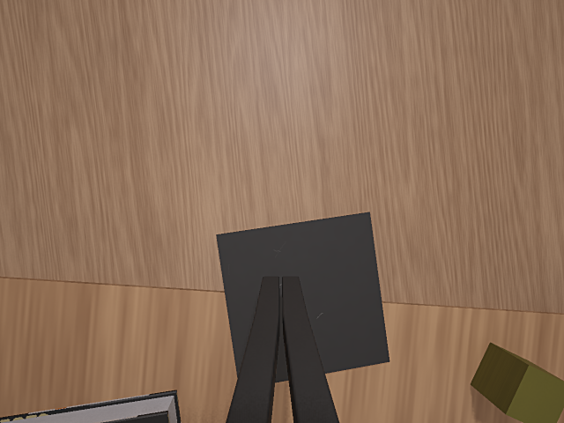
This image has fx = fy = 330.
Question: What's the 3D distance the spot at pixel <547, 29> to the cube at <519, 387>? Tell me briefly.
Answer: About 17.9 centimetres apart.

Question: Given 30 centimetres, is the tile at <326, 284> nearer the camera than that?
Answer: yes

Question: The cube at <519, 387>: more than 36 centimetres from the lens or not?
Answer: no

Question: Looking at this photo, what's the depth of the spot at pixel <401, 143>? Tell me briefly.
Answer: 16.7 centimetres.

